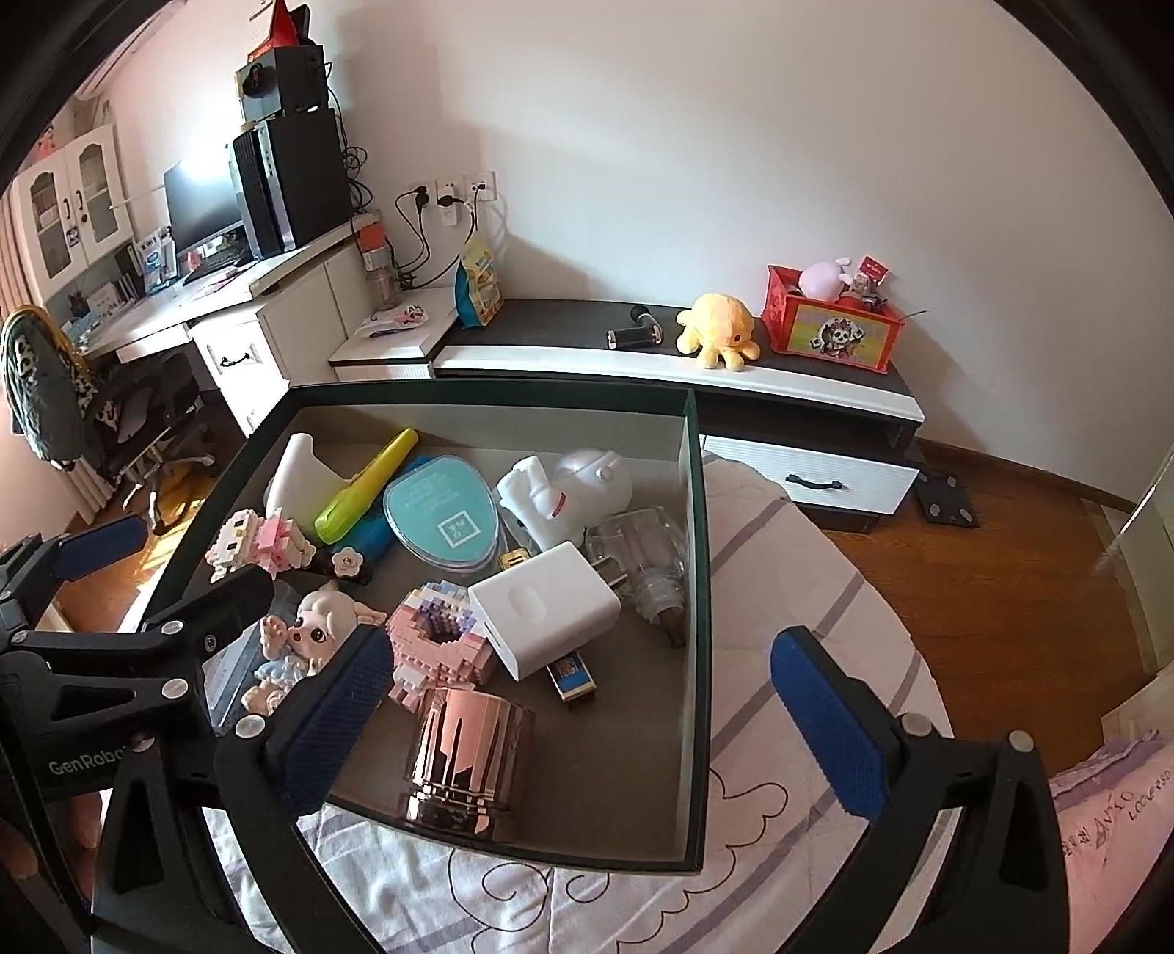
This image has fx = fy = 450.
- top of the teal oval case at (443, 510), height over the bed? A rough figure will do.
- 40 mm
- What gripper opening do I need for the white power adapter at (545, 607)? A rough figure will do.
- 49 mm
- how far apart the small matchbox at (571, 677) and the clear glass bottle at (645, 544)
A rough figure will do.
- 72 mm
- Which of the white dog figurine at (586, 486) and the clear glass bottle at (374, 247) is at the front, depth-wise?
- the white dog figurine
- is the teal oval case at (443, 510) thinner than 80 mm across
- yep
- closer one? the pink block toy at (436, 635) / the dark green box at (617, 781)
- the dark green box
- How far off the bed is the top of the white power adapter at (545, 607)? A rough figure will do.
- 47 mm
